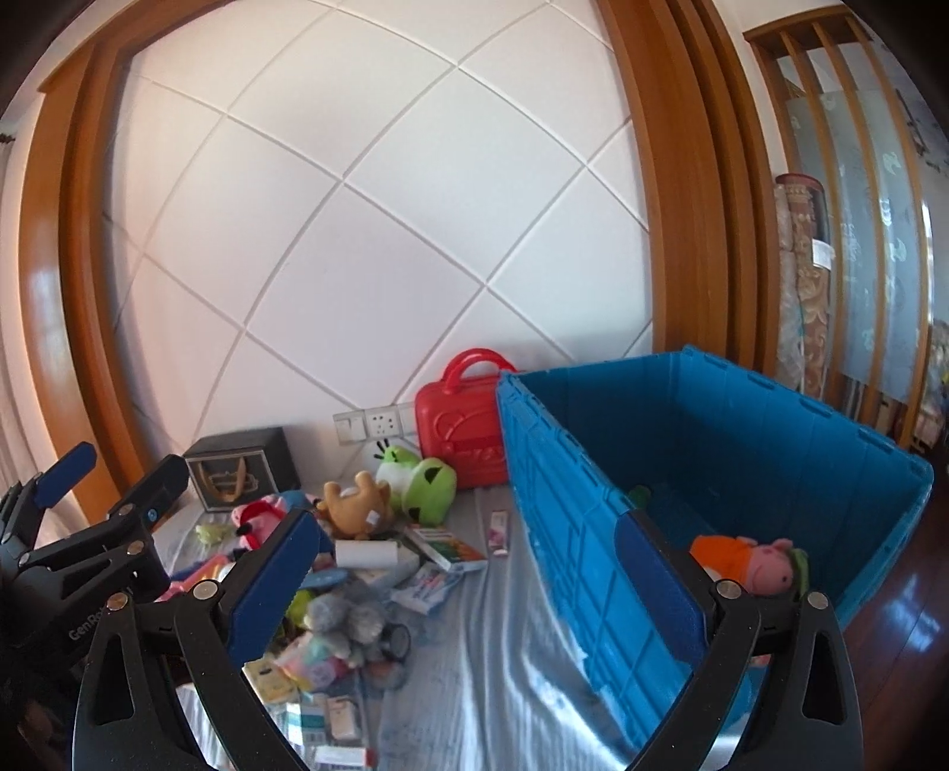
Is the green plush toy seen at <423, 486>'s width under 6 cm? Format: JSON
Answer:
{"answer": false}
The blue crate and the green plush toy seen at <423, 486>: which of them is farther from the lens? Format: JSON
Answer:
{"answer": "green plush toy"}
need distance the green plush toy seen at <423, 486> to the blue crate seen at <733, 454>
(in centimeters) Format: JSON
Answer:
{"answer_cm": 58.4}
